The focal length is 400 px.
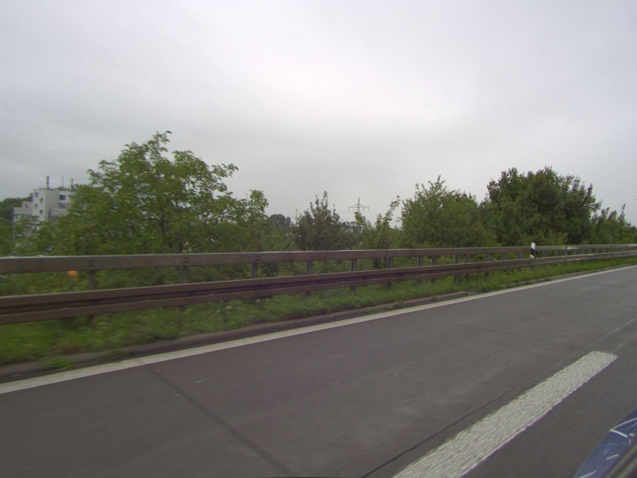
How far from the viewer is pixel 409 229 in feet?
71.5

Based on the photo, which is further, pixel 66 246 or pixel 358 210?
pixel 358 210

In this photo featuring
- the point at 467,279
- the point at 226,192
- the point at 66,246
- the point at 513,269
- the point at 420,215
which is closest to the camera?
the point at 66,246

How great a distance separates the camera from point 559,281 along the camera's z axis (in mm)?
13481

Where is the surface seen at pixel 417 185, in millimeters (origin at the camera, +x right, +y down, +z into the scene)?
(5471, -2861, 22118)

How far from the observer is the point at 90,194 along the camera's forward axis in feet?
28.8

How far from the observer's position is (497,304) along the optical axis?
885cm

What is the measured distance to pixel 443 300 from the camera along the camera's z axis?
30.3 ft

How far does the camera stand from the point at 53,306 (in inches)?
186

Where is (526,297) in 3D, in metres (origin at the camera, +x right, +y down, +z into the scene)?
(5.04, 1.37, 9.79)

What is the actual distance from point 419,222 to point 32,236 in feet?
60.2

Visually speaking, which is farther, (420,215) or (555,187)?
(555,187)

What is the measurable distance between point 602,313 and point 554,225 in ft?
81.2

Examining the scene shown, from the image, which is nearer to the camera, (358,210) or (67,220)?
(67,220)

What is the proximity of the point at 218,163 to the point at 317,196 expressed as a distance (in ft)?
31.1

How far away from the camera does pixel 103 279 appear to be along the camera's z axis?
26.6 feet

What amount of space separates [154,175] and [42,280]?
17.2 feet

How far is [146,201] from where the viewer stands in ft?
35.1

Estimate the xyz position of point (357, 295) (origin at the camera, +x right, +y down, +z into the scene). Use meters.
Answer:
(0.79, 1.13, 8.23)

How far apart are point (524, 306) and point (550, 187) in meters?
23.6

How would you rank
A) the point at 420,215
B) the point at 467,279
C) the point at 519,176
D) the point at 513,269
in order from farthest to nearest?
the point at 519,176 > the point at 420,215 > the point at 513,269 > the point at 467,279

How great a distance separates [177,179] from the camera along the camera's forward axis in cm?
1176

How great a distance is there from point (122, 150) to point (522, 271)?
12.7 m
